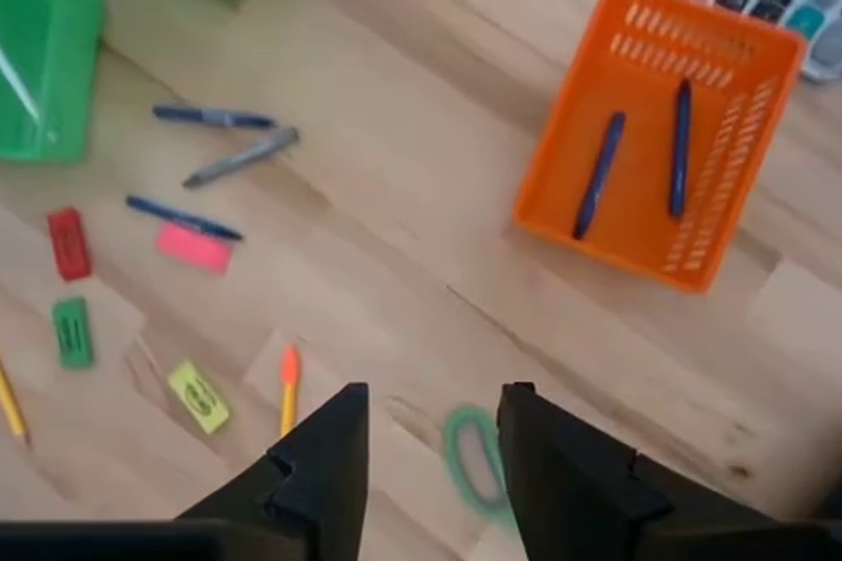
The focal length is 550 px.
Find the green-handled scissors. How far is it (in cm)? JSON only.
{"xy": [469, 416], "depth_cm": 35.9}
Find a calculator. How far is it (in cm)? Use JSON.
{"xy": [841, 24], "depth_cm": 33.1}
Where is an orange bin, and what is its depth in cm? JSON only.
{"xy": [658, 41], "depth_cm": 33.3}
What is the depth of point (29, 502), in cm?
39.0
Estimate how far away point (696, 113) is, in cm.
35.1
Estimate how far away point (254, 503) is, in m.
0.061
